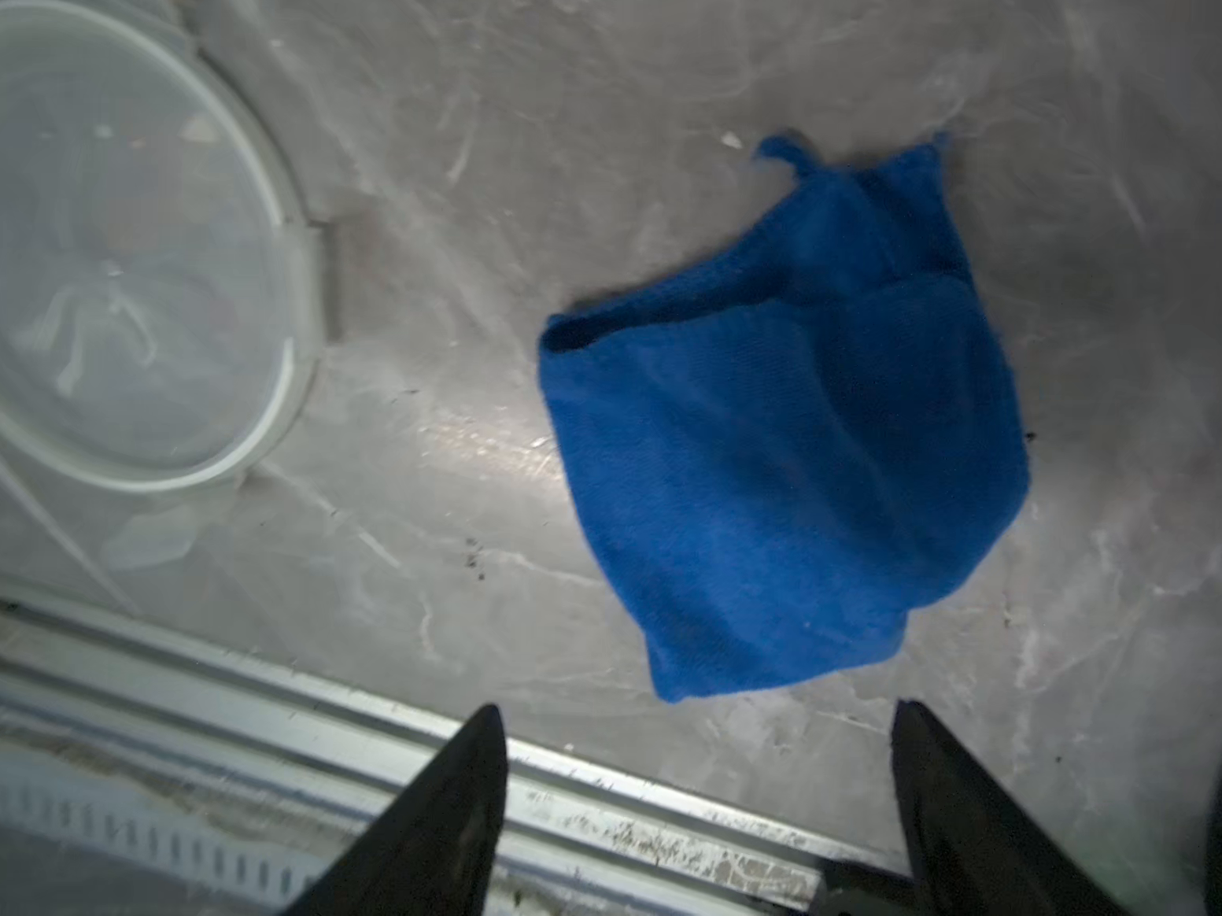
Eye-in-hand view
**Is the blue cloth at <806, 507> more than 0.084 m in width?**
Yes.

